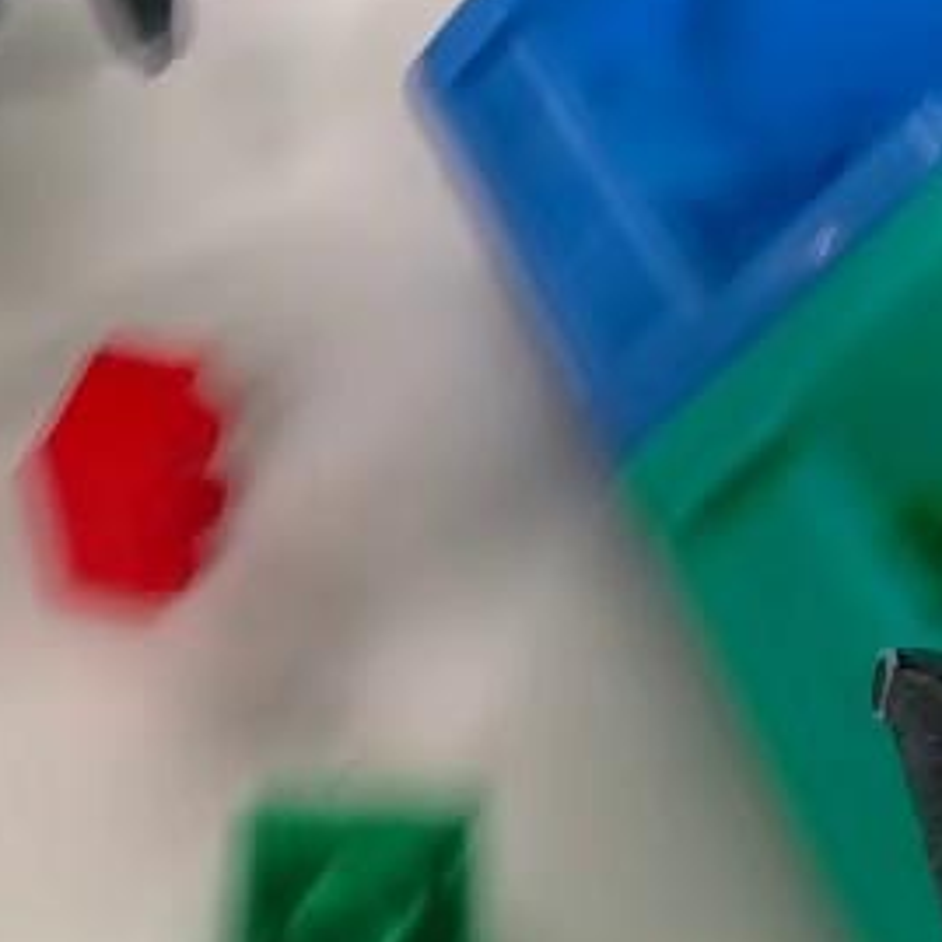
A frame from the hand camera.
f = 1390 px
To tow the small green plastic brick @ (355, 915) over to the red block @ (124, 478), which way should the robot drag it, right or left? Answer: Left.
Quick one: tapping the red block @ (124, 478) to move it farther from the small green plastic brick @ (355, 915). left or right side, as seen in the image? Answer: Right.
In a y-up frame laid over the photo, is the y component of the offset vector from the small green plastic brick @ (355, 915) toward the red block @ (124, 478) negative or positive? Answer: Positive.
